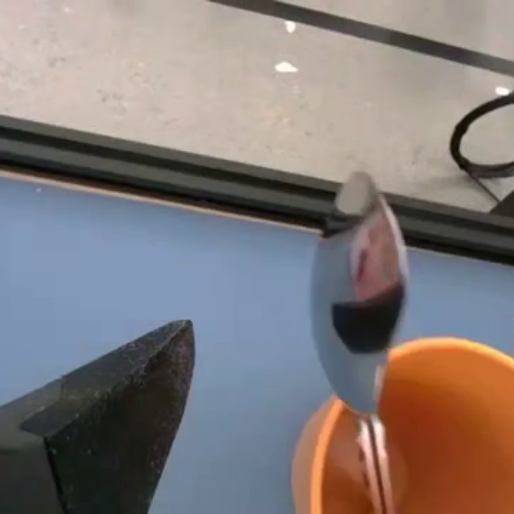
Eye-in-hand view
**Question:** Would it be accurate to say the orange cup @ column 476, row 459 is farther from the camera than the spoon @ column 374, row 293?
**Answer:** yes

**Question:** Which side of the photo, bottom or top, should a crop start from so that the orange cup @ column 476, row 459 disappears before the spoon @ column 374, row 293?
**Answer:** bottom

**Question:** If I pad the canvas so the orange cup @ column 476, row 459 ends up centred, which side needs the extra padding, left or right?
**Answer:** right

**Question:** Trimming a strip off just one side edge, which side, left or right, would you crop to cut out the spoon @ column 374, row 293 but keep the orange cup @ column 476, row 459?
**Answer:** left

**Question:** If a banner gradually covered the image from the top down, which of the orange cup @ column 476, row 459 or the spoon @ column 374, row 293 would be hidden first?
**Answer:** the spoon

